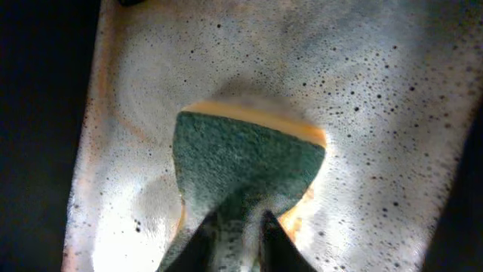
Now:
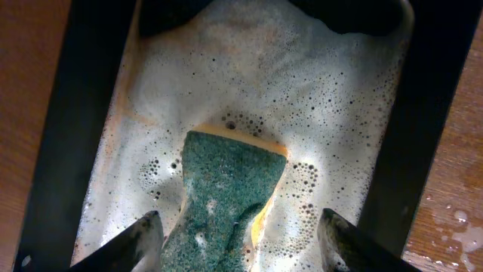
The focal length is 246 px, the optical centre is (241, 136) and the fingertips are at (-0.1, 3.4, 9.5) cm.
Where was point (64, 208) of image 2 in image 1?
[43, 214]
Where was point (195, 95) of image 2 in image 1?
[194, 83]
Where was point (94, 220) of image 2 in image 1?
[84, 225]
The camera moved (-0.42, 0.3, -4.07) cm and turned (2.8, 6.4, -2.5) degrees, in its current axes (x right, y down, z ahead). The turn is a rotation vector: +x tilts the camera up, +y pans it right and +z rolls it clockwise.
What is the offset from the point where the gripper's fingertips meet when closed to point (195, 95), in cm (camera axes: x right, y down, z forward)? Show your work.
In image 1: (194, 83)
Lens distortion: small
With the camera's turn undone = (194, 83) rotated by (-2.8, -6.4, 2.5) degrees = (168, 92)
Disparity in x = 168 - 195 = -27 px
Pixels from centre = 168 - 241 = -73 px
Depth = (focal length × move right - pixels from centre × move ahead) / disparity = (246 × (-0.42) - (-73) × (-4.07)) / (-27) = (-103.32 - 297.11) / (-27) = -400.43 / (-27) = 14.8 cm
Right of the camera = (x - centre x) × depth / focal length = (195 - 241) × 14.8 / 246 = -2.8 cm
Down from the camera = (y - centre y) × depth / focal length = (95 - 136) × 14.8 / 246 = -2.5 cm
Offset = (right, down, depth) - fingertips = (-2.8, -2.5, 14.8) - (-0.1, 3.4, 9.5) = (-2.7, -5.9, 5.3) cm
Between the fingers? no
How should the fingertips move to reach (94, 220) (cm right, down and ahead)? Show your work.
In image 1: (84, 225)
Lens distortion: small
With the camera's turn undone = (84, 225) rotated by (-2.8, -6.4, 2.5) degrees = (34, 239)
Disparity in x = 34 - 94 = -60 px
Pixels from centre = 34 - 241 = -207 px
Depth = (focal length × move right - pixels from centre × move ahead) / disparity = (246 × (-0.42) - (-207) × (-4.07)) / (-60) = (-103.32 - 842.49) / (-60) = -945.81 / (-60) = 15.8 cm
Right of the camera ≈ -9.6 cm
Down from the camera ≈ 5.4 cm
Offset = (right, down, depth) - fingertips = (-9.6, 5.4, 15.8) - (-0.1, 3.4, 9.5) = (-9.5, 2.0, 6.3) cm
Between the fingers? no
